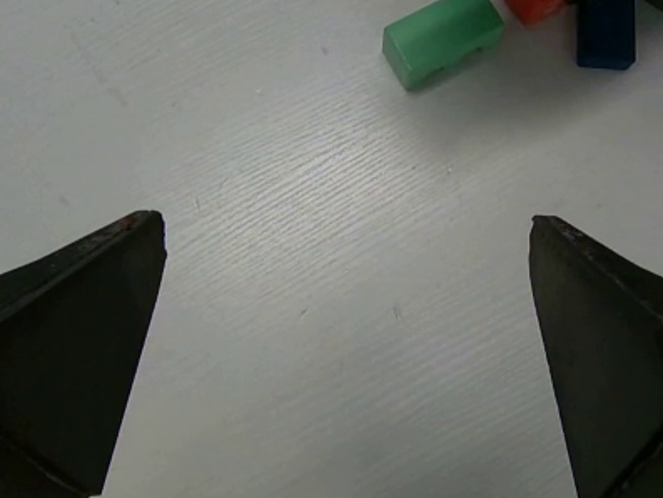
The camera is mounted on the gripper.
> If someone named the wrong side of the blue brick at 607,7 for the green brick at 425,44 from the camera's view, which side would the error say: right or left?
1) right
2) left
1
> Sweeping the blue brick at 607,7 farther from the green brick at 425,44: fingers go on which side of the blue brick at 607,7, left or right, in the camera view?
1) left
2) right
1
